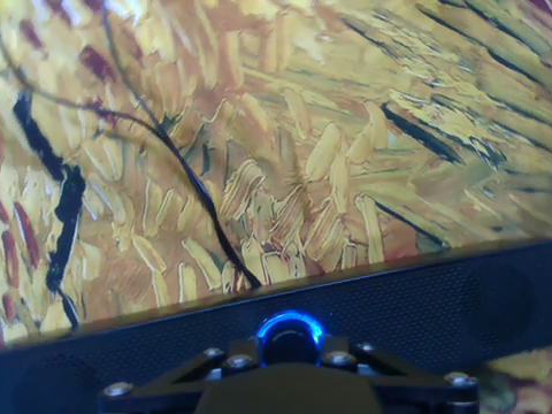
Tell me which of pixel (39, 148) and pixel (271, 307) is more distant from the lens.
A) pixel (271, 307)
B) pixel (39, 148)

B

Please report the distance between the lens and pixel (495, 98).
A) 33.8cm
B) 18.8cm

A

What distance separates pixel (397, 132) from the camera?
A) 20.7cm
B) 8.0cm
C) 33.1cm
D) 12.9cm

C

Given 70cm, is pixel (315, 105) nearer the camera than that?
A) Yes
B) No

A

How far is pixel (458, 169) from me, looking through this camera?
A) 33.3cm
B) 47.5cm
C) 23.4cm

A

